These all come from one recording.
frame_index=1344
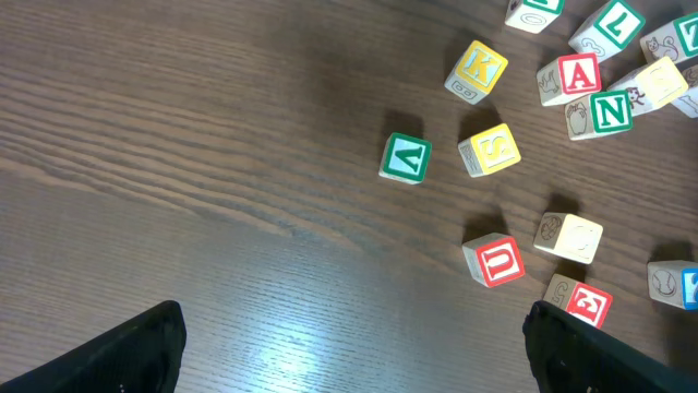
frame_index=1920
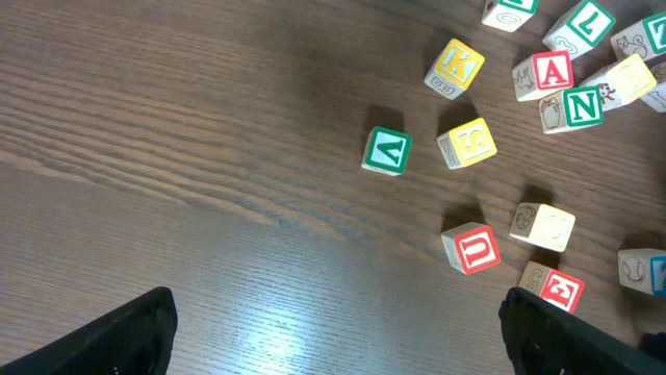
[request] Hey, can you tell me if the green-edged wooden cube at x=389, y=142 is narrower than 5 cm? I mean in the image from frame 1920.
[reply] Yes
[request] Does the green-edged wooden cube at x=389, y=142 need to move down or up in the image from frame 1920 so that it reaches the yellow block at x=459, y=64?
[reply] Up
